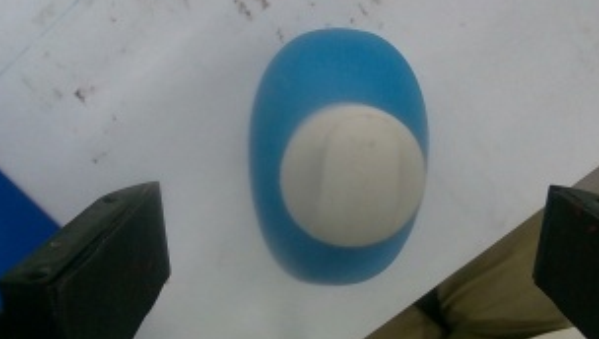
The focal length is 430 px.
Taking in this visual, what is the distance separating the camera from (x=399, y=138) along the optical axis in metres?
0.09

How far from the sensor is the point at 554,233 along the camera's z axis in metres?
0.09

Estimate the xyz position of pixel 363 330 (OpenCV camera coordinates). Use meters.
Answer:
(0.049, 0.123, 0.324)

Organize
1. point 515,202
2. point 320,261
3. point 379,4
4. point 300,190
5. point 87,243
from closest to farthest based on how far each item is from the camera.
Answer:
point 87,243 < point 300,190 < point 320,261 < point 379,4 < point 515,202

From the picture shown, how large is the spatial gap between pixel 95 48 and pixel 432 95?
22.1 centimetres

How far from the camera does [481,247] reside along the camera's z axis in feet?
1.03

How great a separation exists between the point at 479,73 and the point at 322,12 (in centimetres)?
11.4

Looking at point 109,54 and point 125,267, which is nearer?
point 125,267

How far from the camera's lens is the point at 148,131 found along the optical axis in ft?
0.94

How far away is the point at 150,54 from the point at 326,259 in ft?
0.70

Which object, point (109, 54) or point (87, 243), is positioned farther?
point (109, 54)

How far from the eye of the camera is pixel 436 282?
1.041 feet

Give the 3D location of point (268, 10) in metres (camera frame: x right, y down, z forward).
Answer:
(-0.019, -0.100, 0.272)

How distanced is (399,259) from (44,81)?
269 millimetres

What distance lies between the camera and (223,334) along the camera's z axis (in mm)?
321

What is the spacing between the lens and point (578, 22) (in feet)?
0.92

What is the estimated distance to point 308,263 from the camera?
0.399 ft

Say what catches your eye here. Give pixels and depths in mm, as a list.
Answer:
- bottle (337,160): 86 mm
